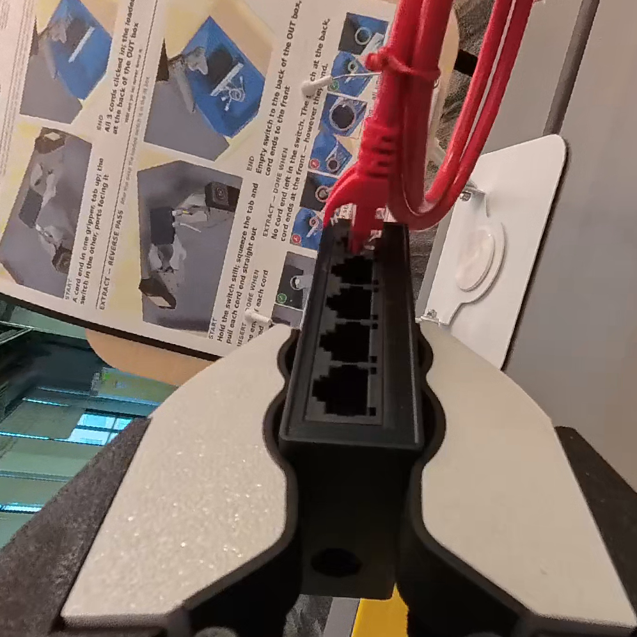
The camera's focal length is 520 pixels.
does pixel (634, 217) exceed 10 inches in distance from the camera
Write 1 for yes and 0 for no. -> 1
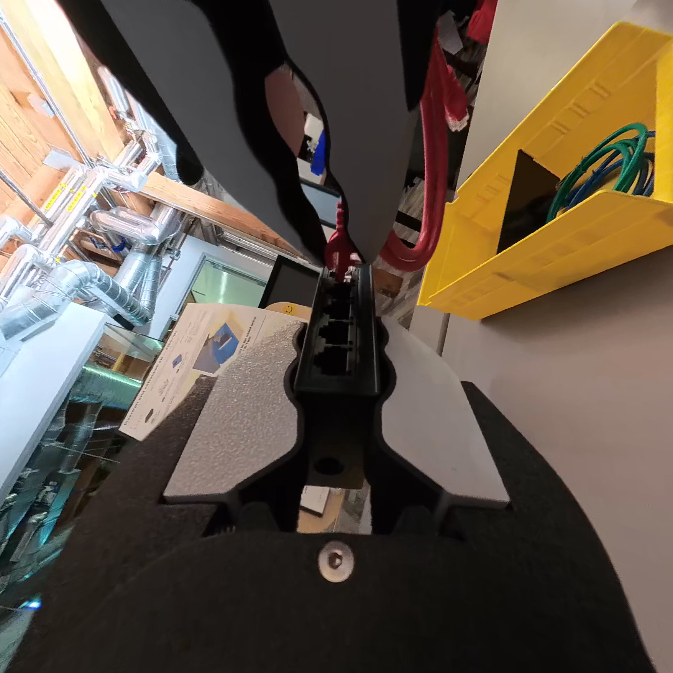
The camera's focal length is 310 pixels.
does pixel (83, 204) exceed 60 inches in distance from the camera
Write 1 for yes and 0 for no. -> 1
